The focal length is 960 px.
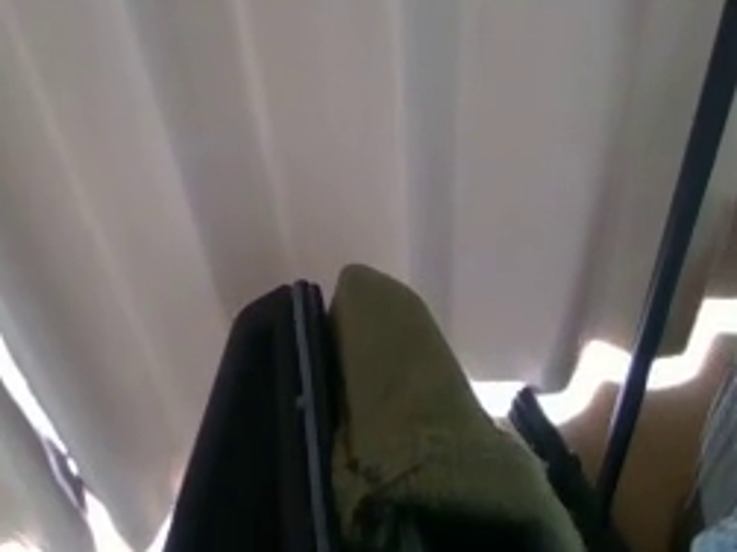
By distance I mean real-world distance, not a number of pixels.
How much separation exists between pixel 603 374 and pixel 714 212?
266mm

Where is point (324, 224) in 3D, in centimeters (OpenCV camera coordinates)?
(-4.3, -4.6, 88.4)

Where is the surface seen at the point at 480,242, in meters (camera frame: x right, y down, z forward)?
(0.105, -0.033, 0.978)

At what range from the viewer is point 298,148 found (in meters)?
0.812

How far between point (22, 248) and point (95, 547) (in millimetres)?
494

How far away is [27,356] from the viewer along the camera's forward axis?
2.756ft

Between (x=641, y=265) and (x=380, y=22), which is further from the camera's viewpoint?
(x=641, y=265)

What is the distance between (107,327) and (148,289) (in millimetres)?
61

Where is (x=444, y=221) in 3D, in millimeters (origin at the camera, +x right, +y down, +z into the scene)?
(68, -51, 935)

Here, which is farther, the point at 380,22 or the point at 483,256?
the point at 483,256

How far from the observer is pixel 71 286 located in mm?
837

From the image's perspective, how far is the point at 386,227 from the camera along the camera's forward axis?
909mm

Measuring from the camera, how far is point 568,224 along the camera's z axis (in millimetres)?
1004

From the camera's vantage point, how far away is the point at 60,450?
3.213 feet

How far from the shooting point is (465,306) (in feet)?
3.453

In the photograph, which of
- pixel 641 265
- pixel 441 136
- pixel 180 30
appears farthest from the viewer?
pixel 641 265

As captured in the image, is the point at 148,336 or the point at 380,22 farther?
the point at 148,336

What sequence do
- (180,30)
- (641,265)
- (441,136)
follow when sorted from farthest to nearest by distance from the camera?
(641,265) > (441,136) > (180,30)

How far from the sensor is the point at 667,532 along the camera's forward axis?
1145mm

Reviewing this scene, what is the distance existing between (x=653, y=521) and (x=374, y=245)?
511mm

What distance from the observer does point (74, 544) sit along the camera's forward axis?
42.76 inches

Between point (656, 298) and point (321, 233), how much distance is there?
0.292 meters

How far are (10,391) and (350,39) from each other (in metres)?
0.451
